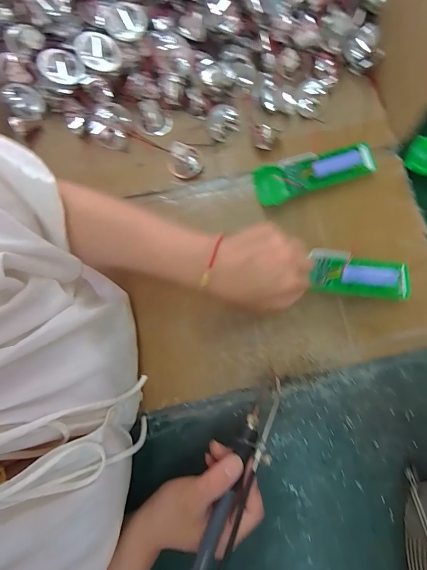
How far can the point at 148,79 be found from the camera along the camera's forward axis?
0.40 m

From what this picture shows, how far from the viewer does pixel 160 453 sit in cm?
34.2

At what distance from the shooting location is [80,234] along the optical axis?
297 millimetres

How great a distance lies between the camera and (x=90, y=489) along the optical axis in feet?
0.82

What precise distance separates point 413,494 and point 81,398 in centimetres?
32.7

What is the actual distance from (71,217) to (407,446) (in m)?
0.42

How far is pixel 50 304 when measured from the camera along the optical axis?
0.830ft

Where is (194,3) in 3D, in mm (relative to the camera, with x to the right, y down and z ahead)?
(-19, -339, 363)

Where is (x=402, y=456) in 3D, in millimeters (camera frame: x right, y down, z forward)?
(207, 186, 304)

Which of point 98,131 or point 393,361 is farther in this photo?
point 98,131

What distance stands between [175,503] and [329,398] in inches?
7.47

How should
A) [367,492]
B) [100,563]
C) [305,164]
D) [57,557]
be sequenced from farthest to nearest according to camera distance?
1. [305,164]
2. [367,492]
3. [100,563]
4. [57,557]

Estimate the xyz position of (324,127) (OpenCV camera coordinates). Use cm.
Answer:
(15.5, -21.7, 39.1)

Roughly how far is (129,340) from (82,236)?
0.369ft

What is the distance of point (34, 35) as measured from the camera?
1.231 feet

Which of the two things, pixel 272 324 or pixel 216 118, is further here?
pixel 216 118

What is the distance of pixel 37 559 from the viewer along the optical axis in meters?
0.21

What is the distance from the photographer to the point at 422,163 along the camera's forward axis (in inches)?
14.52

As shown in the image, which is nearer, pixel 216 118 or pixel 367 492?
pixel 367 492

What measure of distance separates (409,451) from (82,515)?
1.037 ft

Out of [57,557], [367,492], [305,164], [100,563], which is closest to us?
[57,557]

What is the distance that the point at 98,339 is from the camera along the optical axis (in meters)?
0.29

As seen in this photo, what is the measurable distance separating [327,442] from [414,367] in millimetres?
134
